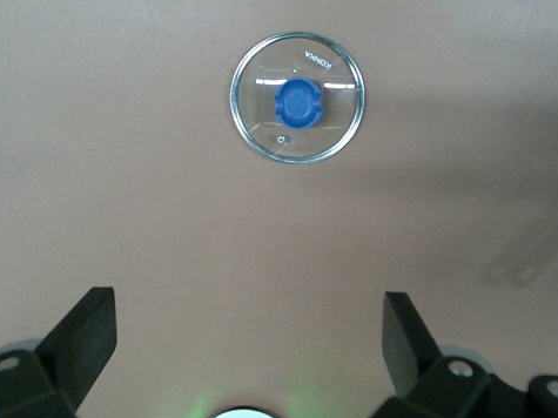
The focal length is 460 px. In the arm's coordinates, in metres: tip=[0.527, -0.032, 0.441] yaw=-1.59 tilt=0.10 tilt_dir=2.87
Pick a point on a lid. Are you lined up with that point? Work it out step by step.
Lid: at (298, 98)
Where the gripper would land: (279, 131)
Gap right in the picture: about 0.025 m
Gap up in the picture: about 0.048 m
Picture right, in the arm's axes = (cos(yaw), sin(yaw)) = (cos(-1.59), sin(-1.59)) = (-0.019, -1.000)
Picture up, in the arm's axes = (-sin(yaw), cos(yaw)) = (1.000, -0.019)
Move = gap right * picture right + gap up * picture up = 0.025 * (-0.019, -1.000) + 0.048 * (1.000, -0.019) = (0.048, -0.026) m
Goal = tip + move = (0.527, -0.032) + (0.048, -0.026) = (0.575, -0.058) m
Length of the move = sqrt(0.048^2 + (-0.026)^2) = 0.055 m
Lined up (within 0.02 m)? 0.055 >= 0.02, so no
